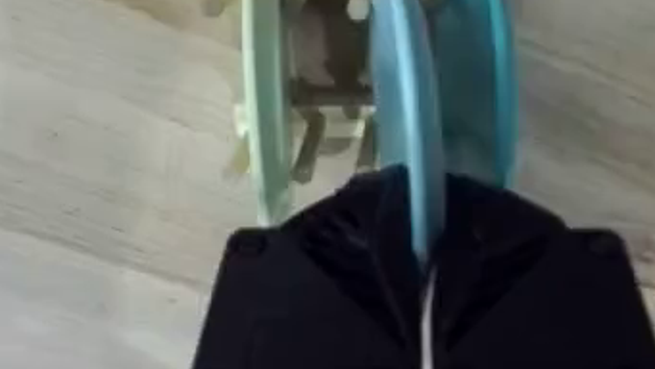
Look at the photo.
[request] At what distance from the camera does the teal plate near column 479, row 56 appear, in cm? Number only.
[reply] 21.4
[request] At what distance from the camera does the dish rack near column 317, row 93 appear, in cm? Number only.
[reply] 32.0
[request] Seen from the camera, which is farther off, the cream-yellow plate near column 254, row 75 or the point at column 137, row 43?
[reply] point at column 137, row 43
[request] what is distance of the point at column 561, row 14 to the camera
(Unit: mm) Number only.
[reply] 296
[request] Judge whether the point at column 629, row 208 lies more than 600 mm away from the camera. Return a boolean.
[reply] false
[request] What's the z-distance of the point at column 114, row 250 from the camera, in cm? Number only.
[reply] 38.4
